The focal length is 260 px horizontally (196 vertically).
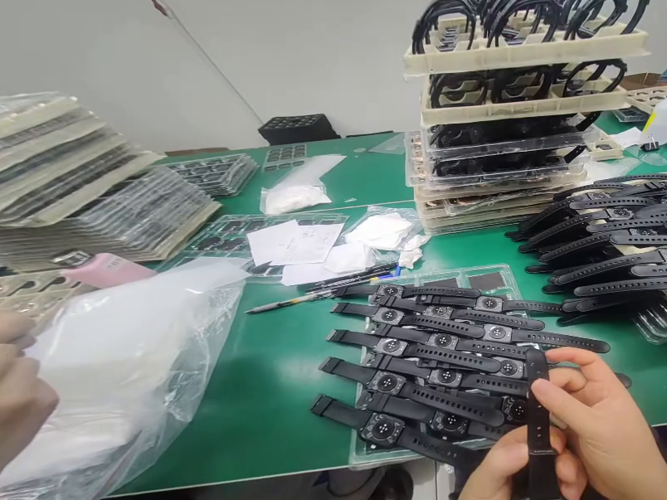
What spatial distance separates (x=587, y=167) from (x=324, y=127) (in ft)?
6.292

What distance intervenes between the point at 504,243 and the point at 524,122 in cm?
24.3

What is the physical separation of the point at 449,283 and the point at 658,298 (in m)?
0.287

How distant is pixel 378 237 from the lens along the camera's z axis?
53.6cm

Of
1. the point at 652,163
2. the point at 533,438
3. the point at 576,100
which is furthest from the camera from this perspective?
the point at 652,163

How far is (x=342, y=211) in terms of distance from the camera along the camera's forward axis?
68.2cm

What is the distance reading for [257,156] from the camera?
1.185 metres

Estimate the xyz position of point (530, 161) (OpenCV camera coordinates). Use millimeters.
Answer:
(257, -175, 315)

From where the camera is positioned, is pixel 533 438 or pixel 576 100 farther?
pixel 576 100

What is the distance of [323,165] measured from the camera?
918 mm

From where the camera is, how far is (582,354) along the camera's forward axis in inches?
5.79

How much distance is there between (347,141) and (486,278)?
90.1 cm

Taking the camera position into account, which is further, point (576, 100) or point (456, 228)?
point (456, 228)

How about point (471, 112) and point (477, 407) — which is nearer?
point (477, 407)

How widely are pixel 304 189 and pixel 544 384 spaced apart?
73.5 centimetres

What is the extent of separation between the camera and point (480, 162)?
14.29 inches

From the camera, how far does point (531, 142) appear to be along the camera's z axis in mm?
286

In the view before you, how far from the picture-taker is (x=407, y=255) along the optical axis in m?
0.467

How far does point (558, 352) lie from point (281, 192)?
741mm

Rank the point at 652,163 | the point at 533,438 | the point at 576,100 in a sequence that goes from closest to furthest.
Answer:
1. the point at 533,438
2. the point at 576,100
3. the point at 652,163

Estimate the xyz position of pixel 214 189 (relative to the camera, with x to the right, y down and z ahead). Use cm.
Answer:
(-26.5, -19.7, 93.0)

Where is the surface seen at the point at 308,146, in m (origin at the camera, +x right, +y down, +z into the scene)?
(-0.067, -0.475, 1.133)

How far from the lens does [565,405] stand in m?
0.127
